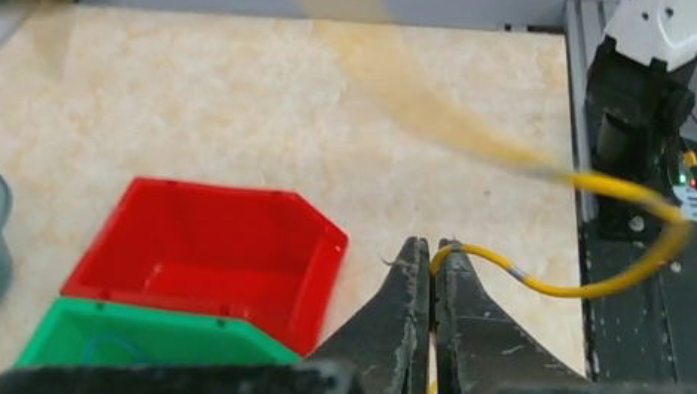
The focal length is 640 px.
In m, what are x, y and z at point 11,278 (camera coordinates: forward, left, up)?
(0.601, 0.289, -0.070)

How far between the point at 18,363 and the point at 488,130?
1.520 feet

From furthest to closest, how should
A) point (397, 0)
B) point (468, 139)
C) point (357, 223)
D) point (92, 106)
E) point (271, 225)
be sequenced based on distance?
point (397, 0), point (92, 106), point (468, 139), point (357, 223), point (271, 225)

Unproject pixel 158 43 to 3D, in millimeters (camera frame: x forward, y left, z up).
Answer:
(832, 234, 192)

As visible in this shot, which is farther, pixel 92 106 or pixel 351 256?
pixel 92 106

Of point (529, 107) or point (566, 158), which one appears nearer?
point (566, 158)

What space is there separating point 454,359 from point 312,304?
0.431m

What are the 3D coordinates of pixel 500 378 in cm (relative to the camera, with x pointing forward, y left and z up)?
(7.2, -1.7, -2.1)

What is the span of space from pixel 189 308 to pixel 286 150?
25.5 cm

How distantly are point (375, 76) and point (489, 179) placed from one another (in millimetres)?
207

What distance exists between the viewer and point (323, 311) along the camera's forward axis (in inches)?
20.14

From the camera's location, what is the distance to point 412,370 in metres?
0.077

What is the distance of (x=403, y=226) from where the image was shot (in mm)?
598

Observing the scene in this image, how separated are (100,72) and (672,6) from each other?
2.099ft

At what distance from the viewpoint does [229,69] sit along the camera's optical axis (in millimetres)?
785

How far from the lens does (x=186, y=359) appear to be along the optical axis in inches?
19.11

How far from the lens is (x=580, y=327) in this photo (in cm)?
50.8

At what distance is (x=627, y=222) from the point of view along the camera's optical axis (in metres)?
0.562

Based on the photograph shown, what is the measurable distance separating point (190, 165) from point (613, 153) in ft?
1.372

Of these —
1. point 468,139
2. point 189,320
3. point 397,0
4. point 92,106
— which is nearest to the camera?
point 189,320

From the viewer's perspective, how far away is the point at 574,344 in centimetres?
50.0

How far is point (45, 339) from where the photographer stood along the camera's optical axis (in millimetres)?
463

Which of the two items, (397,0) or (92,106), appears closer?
(92,106)
